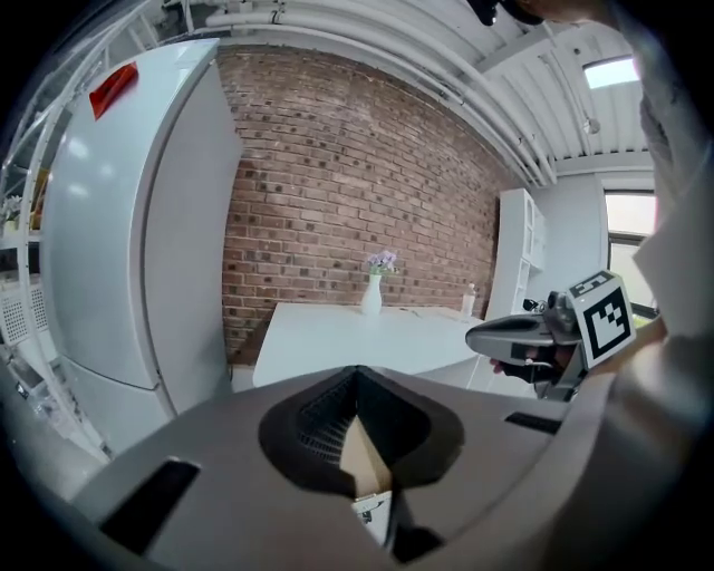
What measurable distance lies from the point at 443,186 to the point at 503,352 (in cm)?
131.8

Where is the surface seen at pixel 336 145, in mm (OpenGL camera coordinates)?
(-112, 785, -779)

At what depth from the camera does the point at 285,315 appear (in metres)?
0.673

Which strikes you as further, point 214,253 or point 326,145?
point 326,145

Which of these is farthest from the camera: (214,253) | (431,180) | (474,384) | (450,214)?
(450,214)

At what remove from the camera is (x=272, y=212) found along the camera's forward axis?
2.448ft

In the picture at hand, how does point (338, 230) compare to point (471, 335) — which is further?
point (338, 230)

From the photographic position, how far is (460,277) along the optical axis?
4.155 feet

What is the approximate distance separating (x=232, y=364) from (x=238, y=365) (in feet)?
0.112

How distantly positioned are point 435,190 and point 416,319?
92.0 centimetres

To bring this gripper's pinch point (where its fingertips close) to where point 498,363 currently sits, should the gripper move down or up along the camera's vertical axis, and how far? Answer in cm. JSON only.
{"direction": "down", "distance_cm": 5.1}

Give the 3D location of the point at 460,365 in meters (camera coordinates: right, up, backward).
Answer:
(0.518, -0.399, -0.718)

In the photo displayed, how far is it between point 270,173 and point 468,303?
126.1 centimetres

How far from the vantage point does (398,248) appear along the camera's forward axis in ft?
3.345

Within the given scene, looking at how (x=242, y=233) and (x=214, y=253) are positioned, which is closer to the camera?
(x=214, y=253)

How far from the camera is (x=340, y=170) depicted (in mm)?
817

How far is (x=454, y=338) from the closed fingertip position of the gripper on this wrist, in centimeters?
68.8

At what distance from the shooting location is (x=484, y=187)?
1239mm

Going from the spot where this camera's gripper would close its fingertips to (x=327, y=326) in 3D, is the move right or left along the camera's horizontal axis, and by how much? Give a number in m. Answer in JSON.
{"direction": "left", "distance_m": 0.119}

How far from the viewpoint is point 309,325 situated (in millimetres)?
613

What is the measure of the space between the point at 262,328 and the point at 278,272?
0.315 meters

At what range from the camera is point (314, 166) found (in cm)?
76.7

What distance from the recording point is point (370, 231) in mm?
938

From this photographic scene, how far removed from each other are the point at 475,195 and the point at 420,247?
839mm

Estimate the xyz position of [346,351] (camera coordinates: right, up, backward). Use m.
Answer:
(-0.029, -0.191, -0.464)

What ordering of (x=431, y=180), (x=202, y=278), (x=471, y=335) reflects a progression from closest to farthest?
(x=471, y=335) → (x=202, y=278) → (x=431, y=180)

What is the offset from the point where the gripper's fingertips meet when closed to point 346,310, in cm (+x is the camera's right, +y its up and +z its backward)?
(-6.0, -7.6, -75.2)
